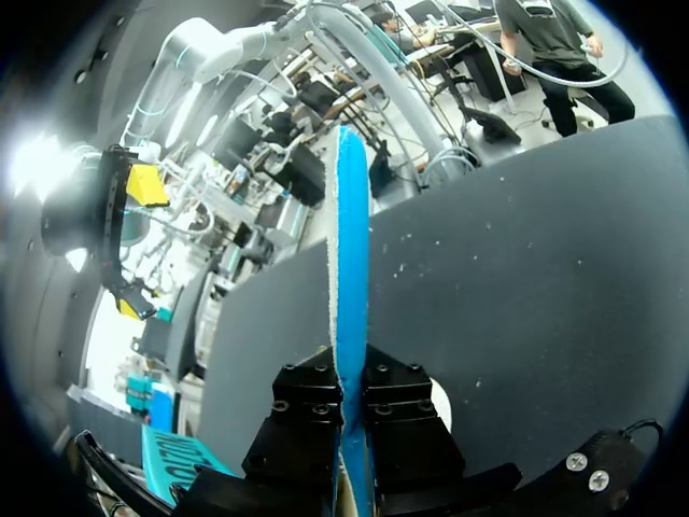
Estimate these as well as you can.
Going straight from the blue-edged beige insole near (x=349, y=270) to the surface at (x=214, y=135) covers 6.13 metres.
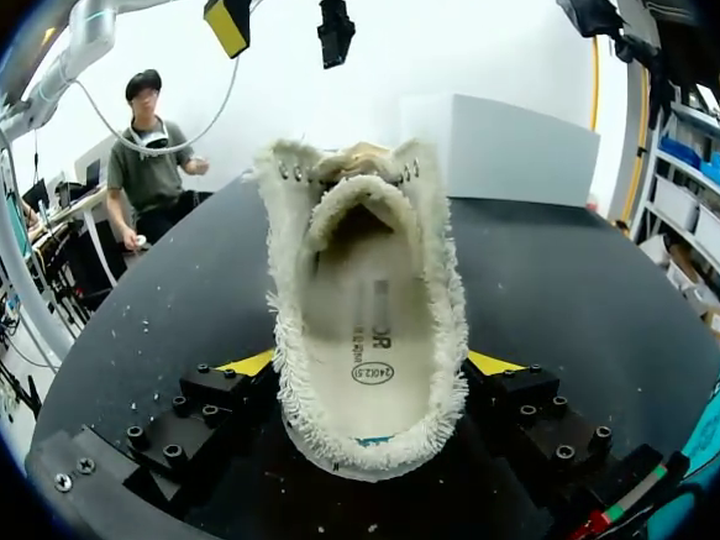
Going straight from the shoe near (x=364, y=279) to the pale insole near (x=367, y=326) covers 0.03 metres.
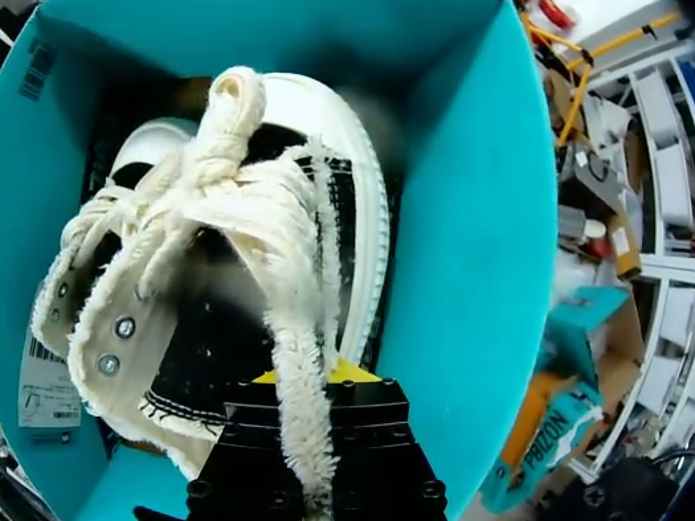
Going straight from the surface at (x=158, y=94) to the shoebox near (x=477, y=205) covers 0.27 metres.
